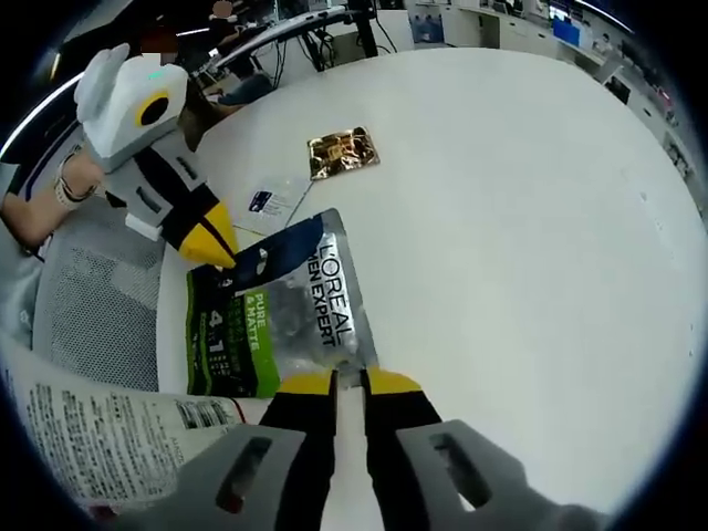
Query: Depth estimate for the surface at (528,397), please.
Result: 0.089 m
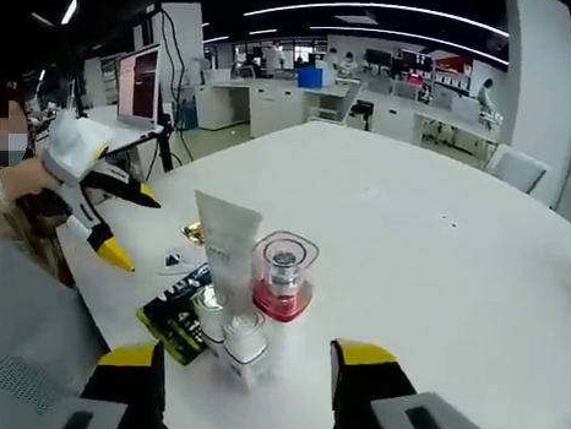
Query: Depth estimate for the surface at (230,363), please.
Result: 0.192 m
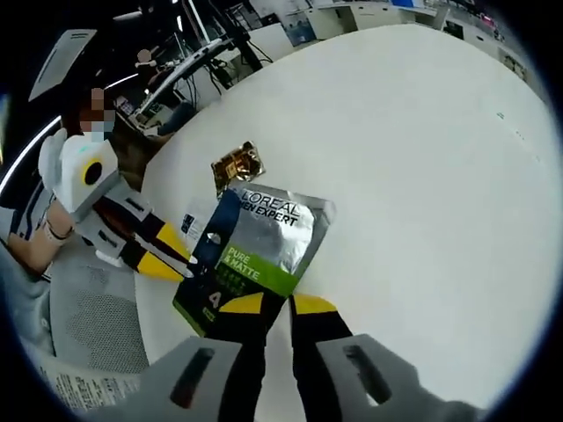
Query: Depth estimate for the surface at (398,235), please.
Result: 0.109 m
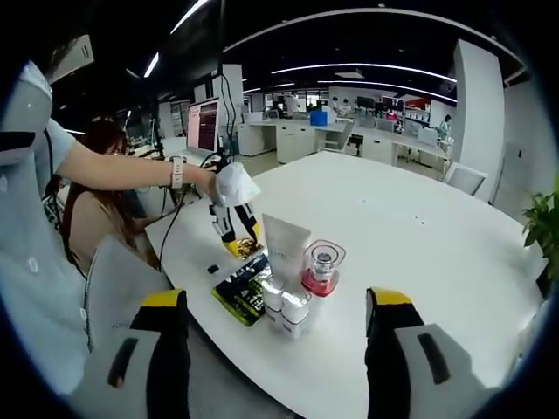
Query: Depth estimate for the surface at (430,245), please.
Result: 0.366 m
